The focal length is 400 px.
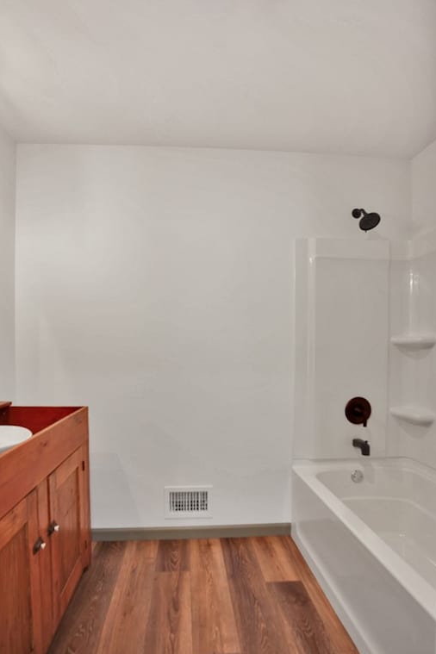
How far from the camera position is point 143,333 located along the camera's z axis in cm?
255

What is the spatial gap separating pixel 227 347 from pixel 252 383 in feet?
0.95

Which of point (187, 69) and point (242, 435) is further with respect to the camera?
point (242, 435)

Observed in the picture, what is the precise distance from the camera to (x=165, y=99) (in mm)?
2134

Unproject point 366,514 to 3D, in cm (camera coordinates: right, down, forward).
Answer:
(94, 119, 246)

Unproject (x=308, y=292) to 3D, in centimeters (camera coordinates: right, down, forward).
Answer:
(59, -22, 267)

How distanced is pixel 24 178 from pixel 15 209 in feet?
0.68

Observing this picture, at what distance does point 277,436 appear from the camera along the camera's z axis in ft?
8.56

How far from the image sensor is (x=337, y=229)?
2.73 m

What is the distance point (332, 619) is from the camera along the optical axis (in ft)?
5.75

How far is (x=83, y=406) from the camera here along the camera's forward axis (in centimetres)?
238

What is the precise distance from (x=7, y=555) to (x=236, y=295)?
6.21 ft

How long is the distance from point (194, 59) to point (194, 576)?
2.53 meters

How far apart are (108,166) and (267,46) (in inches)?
48.1

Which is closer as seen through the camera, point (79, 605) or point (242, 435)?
point (79, 605)

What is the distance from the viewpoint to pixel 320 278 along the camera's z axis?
8.72 ft

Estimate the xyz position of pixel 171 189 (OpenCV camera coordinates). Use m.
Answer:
(-0.30, -0.87, 2.63)

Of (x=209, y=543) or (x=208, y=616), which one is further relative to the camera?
(x=209, y=543)

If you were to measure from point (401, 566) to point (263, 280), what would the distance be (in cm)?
175

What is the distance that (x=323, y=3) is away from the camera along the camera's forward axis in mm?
1590

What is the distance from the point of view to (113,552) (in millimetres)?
2306
